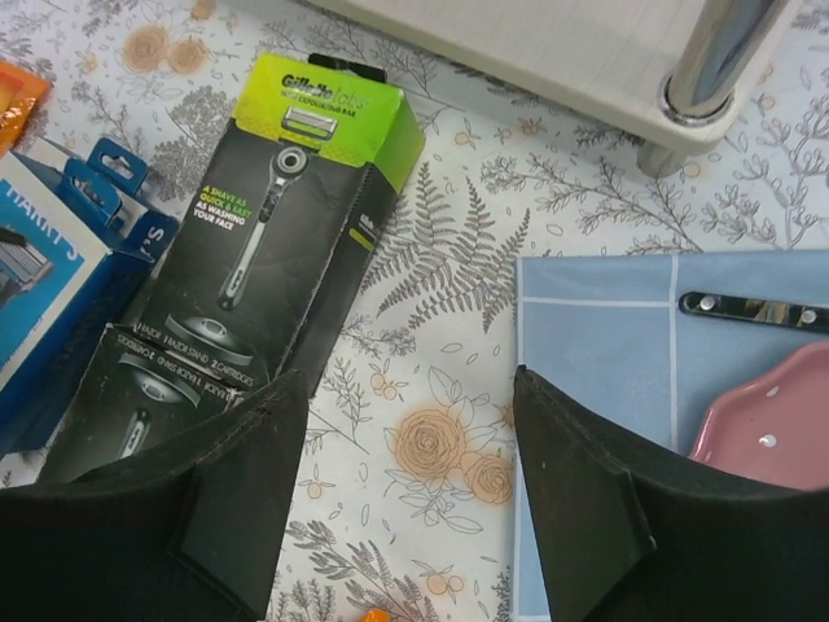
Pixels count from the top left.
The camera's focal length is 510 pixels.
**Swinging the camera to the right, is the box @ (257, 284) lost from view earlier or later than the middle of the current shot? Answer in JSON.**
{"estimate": "earlier"}

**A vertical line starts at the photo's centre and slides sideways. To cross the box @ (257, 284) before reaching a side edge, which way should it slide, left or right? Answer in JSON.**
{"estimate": "left"}

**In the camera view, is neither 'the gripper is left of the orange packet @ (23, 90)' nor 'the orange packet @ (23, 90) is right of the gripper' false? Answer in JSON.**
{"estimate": "no"}

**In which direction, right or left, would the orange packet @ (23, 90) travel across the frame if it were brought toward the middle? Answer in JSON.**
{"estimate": "right"}

